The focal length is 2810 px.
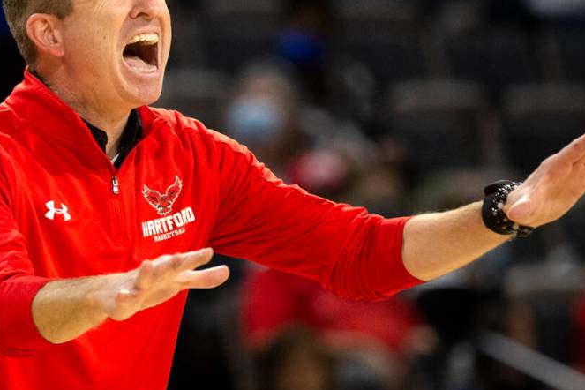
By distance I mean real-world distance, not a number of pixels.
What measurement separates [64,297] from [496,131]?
12786 mm

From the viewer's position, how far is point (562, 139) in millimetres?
16920

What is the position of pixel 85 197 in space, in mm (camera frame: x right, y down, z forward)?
(-395, 4, 5338)

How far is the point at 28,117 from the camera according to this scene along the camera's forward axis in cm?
542

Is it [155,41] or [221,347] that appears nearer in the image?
[155,41]

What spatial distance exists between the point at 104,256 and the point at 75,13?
0.47 meters

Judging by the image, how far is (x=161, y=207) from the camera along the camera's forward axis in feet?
18.4

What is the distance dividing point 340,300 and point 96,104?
7168 millimetres

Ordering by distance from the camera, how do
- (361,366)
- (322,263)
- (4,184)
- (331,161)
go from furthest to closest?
1. (331,161)
2. (361,366)
3. (322,263)
4. (4,184)

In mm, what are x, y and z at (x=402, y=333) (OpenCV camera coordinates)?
(502, 628, 12791)

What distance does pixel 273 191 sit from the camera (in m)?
5.95

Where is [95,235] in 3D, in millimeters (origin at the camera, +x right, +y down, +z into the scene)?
(-373, 76, 5319)

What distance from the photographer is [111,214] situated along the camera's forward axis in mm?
5378

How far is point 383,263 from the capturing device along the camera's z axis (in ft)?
19.2

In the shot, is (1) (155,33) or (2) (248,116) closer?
(1) (155,33)

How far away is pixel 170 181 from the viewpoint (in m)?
5.68

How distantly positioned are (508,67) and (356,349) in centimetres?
654

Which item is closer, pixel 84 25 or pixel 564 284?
pixel 84 25

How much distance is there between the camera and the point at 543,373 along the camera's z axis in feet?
41.4

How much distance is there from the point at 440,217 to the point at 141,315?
0.72 metres

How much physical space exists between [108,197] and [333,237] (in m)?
0.68

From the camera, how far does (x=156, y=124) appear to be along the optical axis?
5846 millimetres

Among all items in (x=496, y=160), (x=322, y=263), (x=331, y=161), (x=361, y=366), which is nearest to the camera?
(x=322, y=263)
